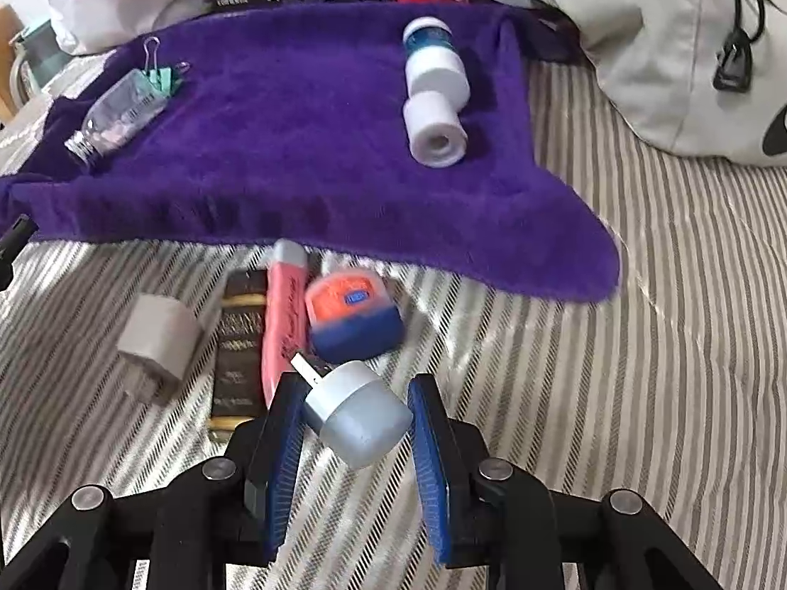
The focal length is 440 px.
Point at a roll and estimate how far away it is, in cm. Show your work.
Pixel: (437, 138)
Edges: (408, 134), (460, 124)
Apparent size = √((460 − 408)² + (134 − 124)²) = 53 px
Actual size ≈ 2.6 cm
Distance = focal length × actual size / apparent size = 440 × 2.6 / 53 = 21.6 cm
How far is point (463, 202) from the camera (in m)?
0.164
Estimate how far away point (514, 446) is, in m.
0.146
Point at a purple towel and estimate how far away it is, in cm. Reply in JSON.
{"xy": [283, 135], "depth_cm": 25.5}
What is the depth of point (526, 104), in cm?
20.2
